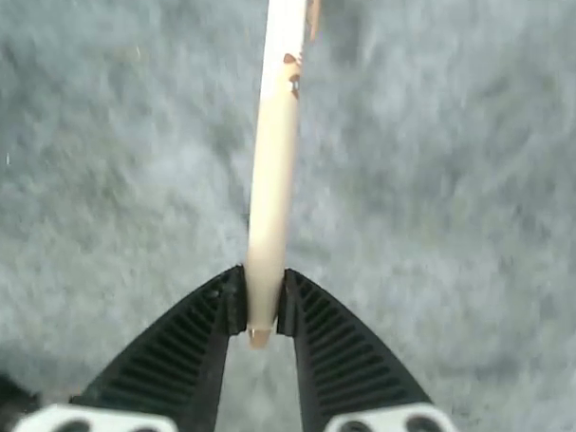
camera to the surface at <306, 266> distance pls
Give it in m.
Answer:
0.195m.
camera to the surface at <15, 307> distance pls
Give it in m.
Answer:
0.211m.
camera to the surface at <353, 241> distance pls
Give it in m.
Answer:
0.189m.
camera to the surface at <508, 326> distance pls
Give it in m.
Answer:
0.207m.
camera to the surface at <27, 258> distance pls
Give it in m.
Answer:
0.197m.
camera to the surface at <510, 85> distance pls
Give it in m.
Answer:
0.155m.
